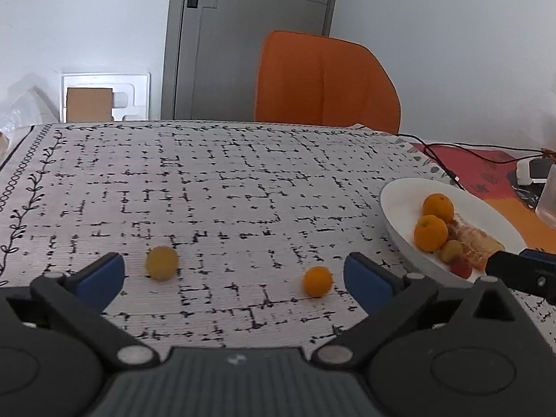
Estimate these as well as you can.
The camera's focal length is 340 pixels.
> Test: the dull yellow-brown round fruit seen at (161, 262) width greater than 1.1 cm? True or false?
True
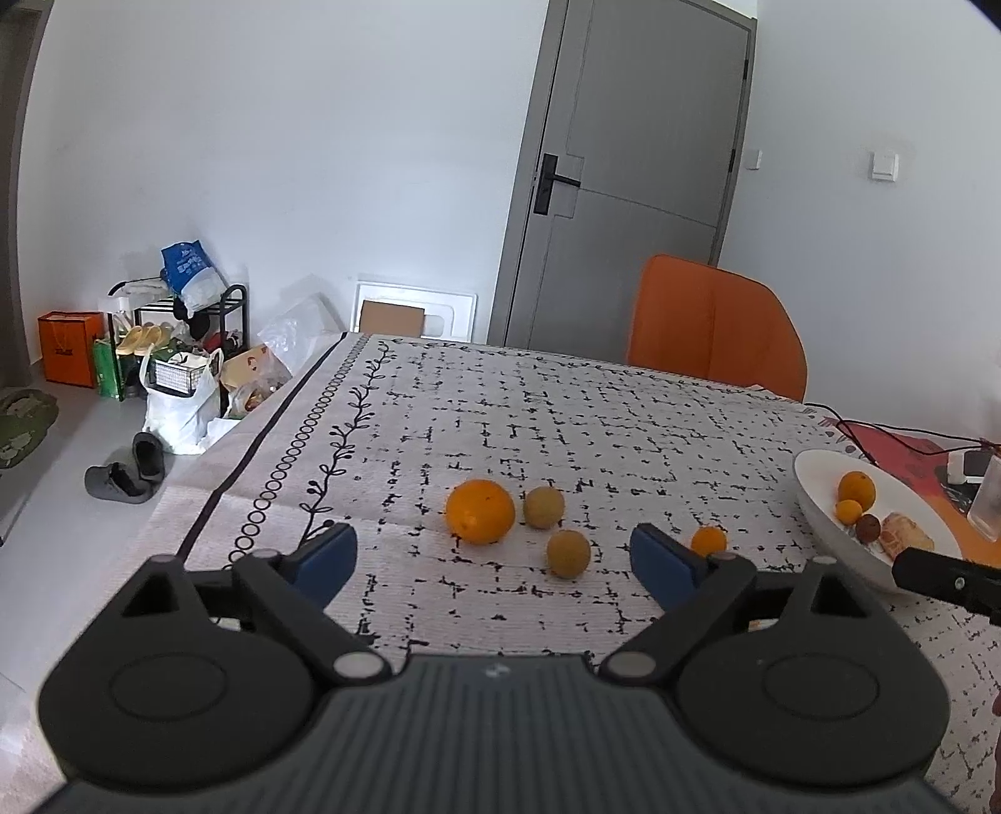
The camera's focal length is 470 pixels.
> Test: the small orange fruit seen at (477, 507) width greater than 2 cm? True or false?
True
